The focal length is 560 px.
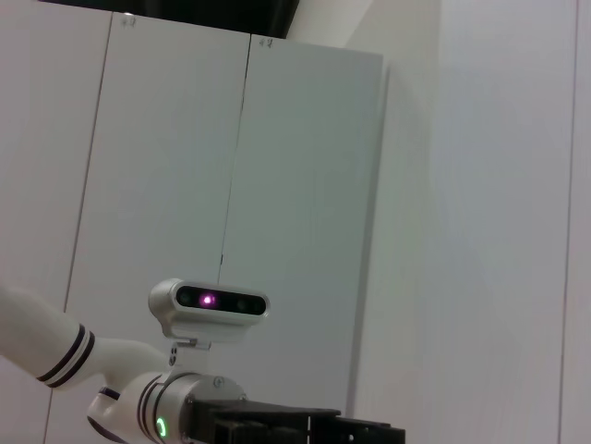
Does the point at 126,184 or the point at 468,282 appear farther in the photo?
the point at 126,184

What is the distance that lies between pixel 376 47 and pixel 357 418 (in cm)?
89.2

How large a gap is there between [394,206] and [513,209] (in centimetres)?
44.0

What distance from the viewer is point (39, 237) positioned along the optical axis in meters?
1.238

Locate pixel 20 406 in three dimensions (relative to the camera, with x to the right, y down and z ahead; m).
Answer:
(-0.597, 0.388, 1.198)

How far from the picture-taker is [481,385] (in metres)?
0.759

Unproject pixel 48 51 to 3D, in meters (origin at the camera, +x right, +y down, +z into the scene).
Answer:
(-0.572, -0.390, 1.275)

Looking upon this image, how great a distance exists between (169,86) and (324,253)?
528mm

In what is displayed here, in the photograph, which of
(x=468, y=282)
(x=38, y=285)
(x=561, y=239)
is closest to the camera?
(x=561, y=239)

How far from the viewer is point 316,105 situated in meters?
1.324

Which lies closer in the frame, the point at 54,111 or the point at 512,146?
the point at 512,146

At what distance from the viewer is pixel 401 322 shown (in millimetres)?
1047

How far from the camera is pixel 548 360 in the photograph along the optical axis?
64.0 cm

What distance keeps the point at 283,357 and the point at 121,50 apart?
793mm

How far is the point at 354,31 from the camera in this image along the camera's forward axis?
1.642 meters

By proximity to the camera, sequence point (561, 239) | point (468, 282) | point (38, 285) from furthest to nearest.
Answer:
point (38, 285)
point (468, 282)
point (561, 239)

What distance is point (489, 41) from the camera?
832mm

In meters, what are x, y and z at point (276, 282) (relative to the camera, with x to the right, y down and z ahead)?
(-0.058, 0.135, 1.281)

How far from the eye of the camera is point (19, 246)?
1232mm

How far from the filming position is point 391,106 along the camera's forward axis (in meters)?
1.264

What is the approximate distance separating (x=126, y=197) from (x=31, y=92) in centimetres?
31.4

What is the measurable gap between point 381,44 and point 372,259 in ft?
1.763
